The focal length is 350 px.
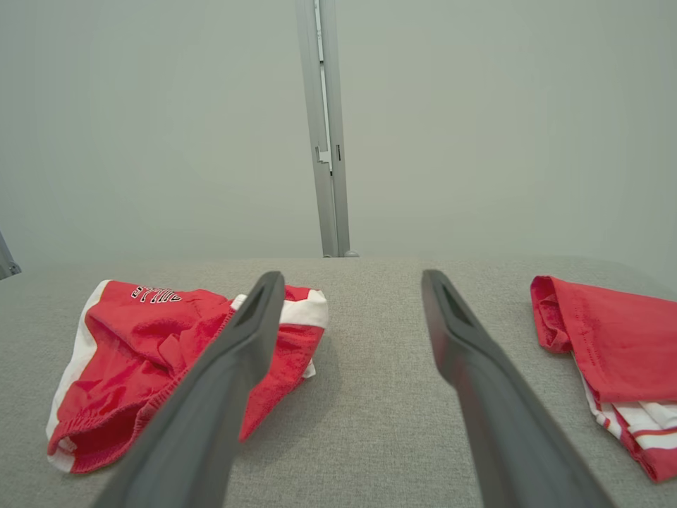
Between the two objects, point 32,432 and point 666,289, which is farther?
point 666,289

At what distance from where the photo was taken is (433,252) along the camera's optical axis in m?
0.859

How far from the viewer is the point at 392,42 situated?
694mm

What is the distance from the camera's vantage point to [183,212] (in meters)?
0.906

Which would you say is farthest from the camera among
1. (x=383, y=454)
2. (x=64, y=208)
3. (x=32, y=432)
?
(x=64, y=208)

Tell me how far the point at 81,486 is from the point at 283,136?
701 millimetres

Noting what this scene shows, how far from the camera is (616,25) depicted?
619 millimetres

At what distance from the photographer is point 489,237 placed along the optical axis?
821mm

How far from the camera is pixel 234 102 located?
30.50 inches

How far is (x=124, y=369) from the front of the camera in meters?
0.311

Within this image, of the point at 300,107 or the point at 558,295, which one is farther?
the point at 300,107

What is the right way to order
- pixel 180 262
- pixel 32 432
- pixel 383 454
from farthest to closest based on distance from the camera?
pixel 180 262 → pixel 32 432 → pixel 383 454

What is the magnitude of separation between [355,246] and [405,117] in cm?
32.6

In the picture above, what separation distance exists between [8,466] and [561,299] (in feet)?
1.597

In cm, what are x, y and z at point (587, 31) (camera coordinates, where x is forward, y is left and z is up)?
(63.1, -47.1, 42.0)

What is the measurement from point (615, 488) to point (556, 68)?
0.730 meters

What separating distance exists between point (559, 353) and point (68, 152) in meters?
1.125

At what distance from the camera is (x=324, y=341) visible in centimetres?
34.7

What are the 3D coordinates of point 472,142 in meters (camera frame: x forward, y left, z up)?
(0.744, -0.289, 0.241)

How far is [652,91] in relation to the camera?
0.649 meters

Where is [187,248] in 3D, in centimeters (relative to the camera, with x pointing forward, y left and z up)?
(94.6, 40.8, 1.6)

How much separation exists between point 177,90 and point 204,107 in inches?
2.82

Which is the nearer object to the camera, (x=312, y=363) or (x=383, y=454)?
(x=383, y=454)
